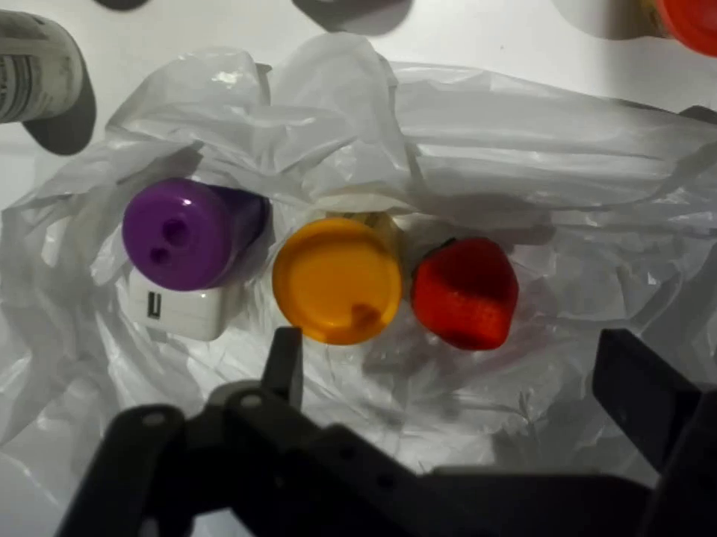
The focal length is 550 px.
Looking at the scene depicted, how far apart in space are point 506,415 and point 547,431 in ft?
0.066

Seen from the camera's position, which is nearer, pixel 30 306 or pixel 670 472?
pixel 670 472

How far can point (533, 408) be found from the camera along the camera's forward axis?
0.264m

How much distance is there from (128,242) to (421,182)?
119 mm

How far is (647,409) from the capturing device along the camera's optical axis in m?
0.134

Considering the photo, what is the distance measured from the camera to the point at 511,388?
0.264 meters

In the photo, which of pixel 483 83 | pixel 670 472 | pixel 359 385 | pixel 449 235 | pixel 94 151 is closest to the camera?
pixel 670 472

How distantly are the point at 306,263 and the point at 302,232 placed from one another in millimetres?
13

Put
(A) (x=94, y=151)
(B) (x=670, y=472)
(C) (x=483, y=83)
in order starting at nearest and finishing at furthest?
(B) (x=670, y=472), (A) (x=94, y=151), (C) (x=483, y=83)

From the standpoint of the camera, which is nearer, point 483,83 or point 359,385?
point 483,83

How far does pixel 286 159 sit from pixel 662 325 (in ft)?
0.554

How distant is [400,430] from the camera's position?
0.948 ft

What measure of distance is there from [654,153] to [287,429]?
170 mm

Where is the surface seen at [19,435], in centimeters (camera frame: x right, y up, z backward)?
(-14.4, -7.1, -22.9)

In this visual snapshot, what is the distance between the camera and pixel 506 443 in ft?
0.912

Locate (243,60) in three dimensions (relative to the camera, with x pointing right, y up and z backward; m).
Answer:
(-0.046, 0.084, -0.219)

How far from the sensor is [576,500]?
9.0cm

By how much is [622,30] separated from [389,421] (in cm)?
20.5

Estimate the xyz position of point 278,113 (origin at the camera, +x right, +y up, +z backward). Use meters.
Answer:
(-0.028, 0.054, -0.191)

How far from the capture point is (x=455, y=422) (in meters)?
0.282

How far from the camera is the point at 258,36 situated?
23.7 cm

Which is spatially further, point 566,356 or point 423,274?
point 566,356

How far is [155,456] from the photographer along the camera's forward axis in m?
0.095
